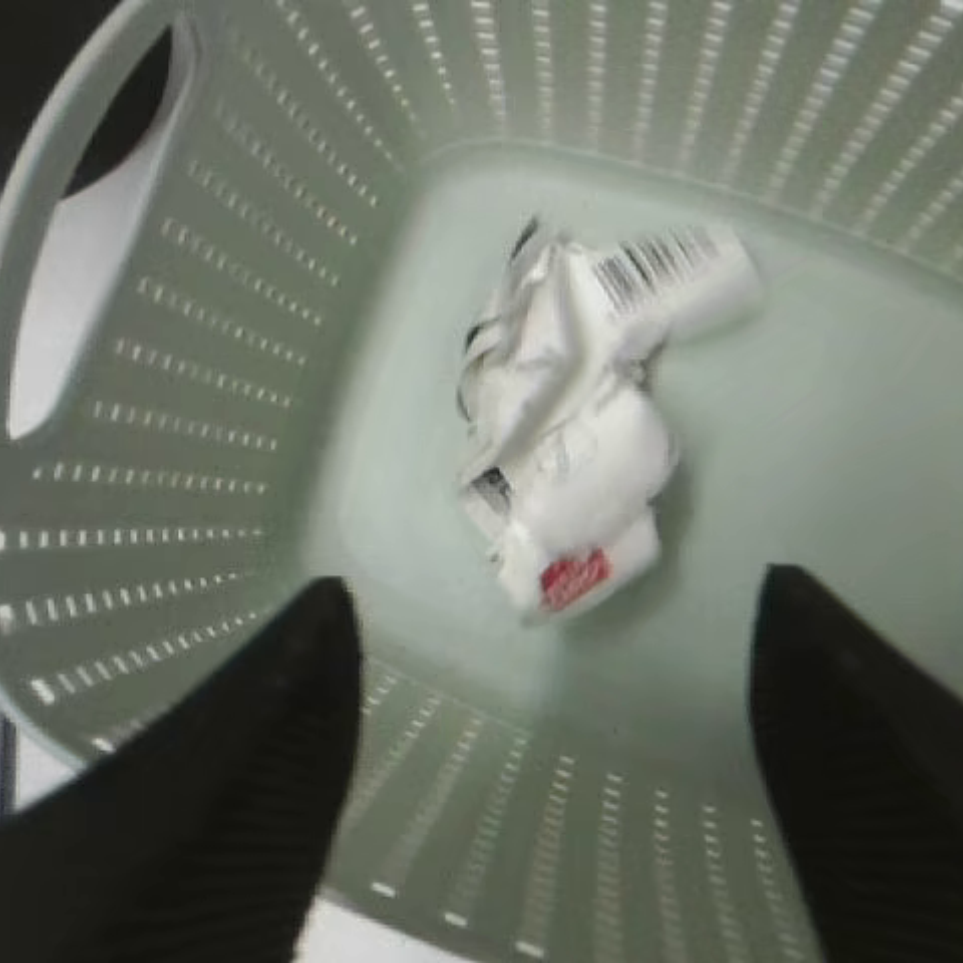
How far are you from the waste paper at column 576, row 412? Measure from the fingertips.
=> 9.9 centimetres
